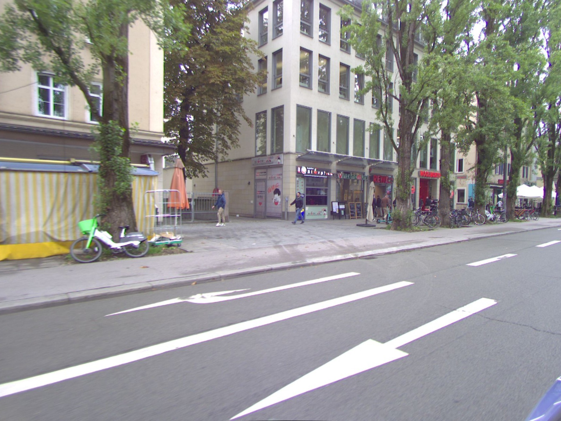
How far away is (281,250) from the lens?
10214 millimetres

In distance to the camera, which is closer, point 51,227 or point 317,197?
point 51,227

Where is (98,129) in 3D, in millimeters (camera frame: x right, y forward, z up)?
(-4496, 8702, 1930)

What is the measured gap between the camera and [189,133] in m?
24.8

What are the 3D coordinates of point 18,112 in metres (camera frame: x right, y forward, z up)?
(-9.91, 13.42, 3.59)

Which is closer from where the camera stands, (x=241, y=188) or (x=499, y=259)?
(x=499, y=259)

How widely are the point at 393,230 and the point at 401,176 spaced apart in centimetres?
319

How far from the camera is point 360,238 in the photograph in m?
13.3

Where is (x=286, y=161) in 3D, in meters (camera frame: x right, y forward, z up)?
(0.40, 22.18, 3.00)

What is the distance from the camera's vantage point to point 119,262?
7970 mm

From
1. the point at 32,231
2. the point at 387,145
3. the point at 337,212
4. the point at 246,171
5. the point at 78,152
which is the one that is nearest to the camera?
the point at 32,231

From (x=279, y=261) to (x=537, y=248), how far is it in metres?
8.94

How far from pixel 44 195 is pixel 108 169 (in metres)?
1.56

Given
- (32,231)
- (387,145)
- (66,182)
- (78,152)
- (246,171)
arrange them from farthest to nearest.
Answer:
1. (387,145)
2. (246,171)
3. (78,152)
4. (66,182)
5. (32,231)

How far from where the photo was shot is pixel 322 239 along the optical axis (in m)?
12.8

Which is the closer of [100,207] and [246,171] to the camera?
[100,207]

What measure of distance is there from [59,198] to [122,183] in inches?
62.3

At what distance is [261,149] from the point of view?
2534 centimetres

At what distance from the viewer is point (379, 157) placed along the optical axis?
27.8m

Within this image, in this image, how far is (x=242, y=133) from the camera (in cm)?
2631

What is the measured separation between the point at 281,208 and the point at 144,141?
33.4 ft

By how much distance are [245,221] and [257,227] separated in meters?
3.76

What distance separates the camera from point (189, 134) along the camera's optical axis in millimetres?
24779
